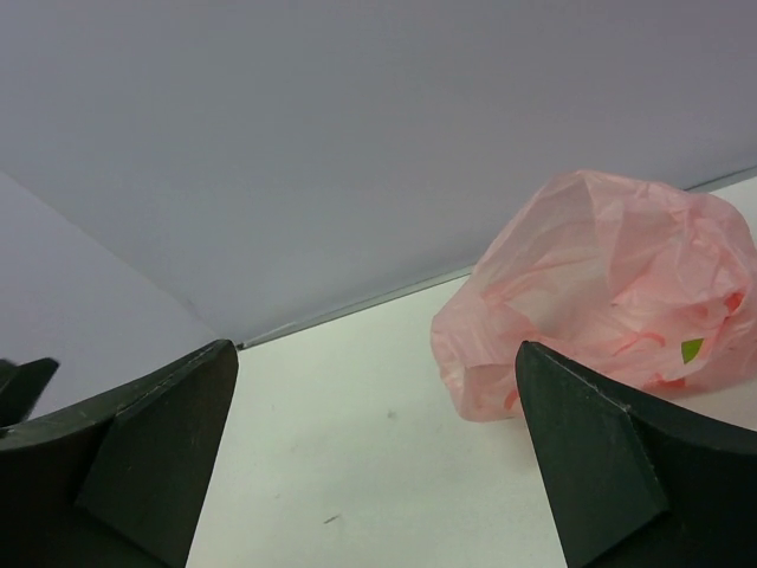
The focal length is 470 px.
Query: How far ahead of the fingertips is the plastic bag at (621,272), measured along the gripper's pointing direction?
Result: approx. 246 millimeters
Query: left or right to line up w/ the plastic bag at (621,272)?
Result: right
